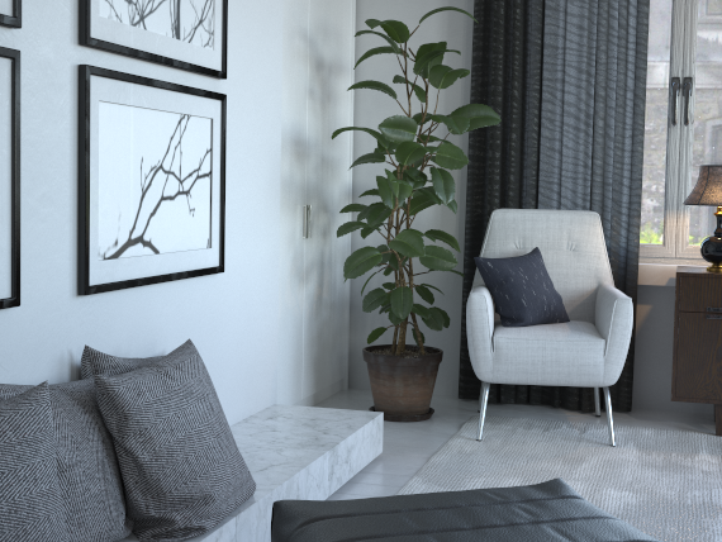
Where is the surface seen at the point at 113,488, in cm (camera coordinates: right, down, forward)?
(-51, 45, 232)

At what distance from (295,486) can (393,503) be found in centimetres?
107

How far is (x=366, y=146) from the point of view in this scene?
4915 millimetres

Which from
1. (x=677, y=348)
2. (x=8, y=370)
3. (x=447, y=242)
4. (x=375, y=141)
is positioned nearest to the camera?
(x=8, y=370)

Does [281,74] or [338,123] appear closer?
[281,74]

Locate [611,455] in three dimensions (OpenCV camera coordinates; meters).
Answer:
(0.85, 0.63, 3.80)

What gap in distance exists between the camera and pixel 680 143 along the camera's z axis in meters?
4.53

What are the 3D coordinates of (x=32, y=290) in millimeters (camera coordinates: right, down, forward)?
(-697, 42, 2407)

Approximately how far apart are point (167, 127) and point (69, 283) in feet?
1.92

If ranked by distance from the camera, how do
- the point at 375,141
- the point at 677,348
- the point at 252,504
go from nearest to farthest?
the point at 252,504 < the point at 677,348 < the point at 375,141

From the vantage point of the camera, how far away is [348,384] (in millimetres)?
5013

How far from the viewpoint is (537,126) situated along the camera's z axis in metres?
4.58

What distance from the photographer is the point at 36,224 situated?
2411mm

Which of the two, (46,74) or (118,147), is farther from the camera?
(118,147)

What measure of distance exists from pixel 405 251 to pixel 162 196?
1.25 metres

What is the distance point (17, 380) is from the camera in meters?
2.37

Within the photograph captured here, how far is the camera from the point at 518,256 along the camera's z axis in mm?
4254

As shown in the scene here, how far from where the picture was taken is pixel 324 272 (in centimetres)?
464

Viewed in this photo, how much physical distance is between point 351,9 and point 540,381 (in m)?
1.88

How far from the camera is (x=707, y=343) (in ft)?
13.4

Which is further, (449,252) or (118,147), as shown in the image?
(449,252)

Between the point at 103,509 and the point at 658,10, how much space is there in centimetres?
325

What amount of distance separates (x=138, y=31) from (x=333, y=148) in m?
1.96
